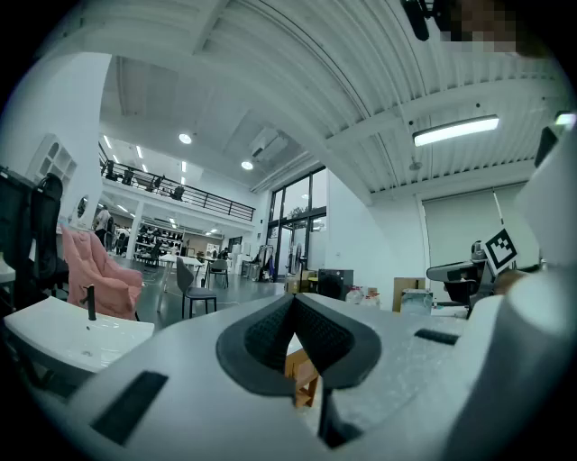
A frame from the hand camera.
How far off is the surface at (373, 252) from the surface at (265, 289)?

~10.0ft

Need to know if the surface at (189, 149) is further from the camera than the surface at (265, 289).

yes

Which one is farther, camera-wise: the surface at (224, 110) or the surface at (392, 147)?

the surface at (224, 110)

Range to the surface at (254, 154)?

~14.6ft

How far from the surface at (189, 149) is the surface at (357, 223)?

~23.9ft

In three-dimensional space, how far apart are the surface at (254, 154) and the surface at (224, 110)?

~6.6ft

